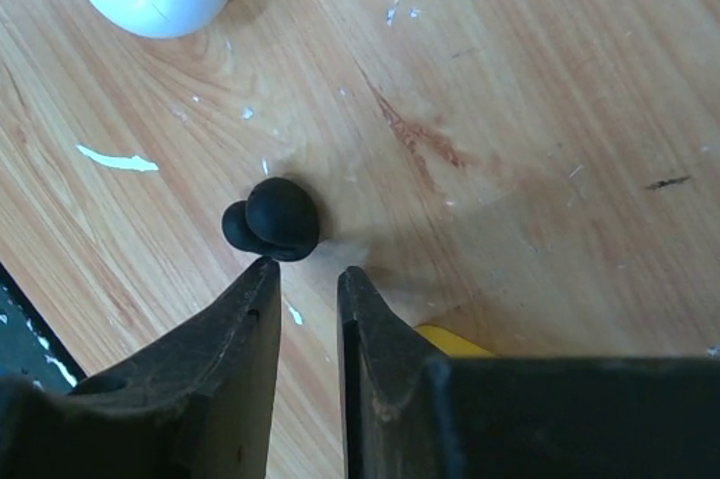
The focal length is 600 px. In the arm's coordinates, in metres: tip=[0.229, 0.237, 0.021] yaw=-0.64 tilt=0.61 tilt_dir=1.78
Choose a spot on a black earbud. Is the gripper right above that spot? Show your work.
Black earbud: pixel (273, 220)
Going straight down, the gripper lands at: (317, 261)
Offset right in the picture ≈ -0.007 m
Offset up in the picture ≈ 0.015 m
Picture right, in the arm's axes = (cos(yaw), sin(yaw)) = (cos(-0.64), sin(-0.64)) = (0.802, -0.597)
Picture up, in the arm's axes = (-sin(yaw), cos(yaw)) = (0.597, 0.802)
Move = offset right × picture right + offset up × picture up = -0.007 × (0.802, -0.597) + 0.015 × (0.597, 0.802) = (0.003, 0.016) m
New position = tip + move = (0.229, 0.237) + (0.003, 0.016) = (0.232, 0.253) m
Distance to move = √(0.003² + 0.016²) = 0.016 m
Lined up (within 0.02 m)? 0.016 < 0.02, so yes
